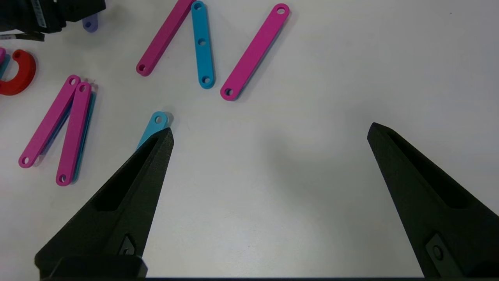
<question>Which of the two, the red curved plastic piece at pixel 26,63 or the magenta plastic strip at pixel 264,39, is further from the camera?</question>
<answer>The red curved plastic piece.</answer>
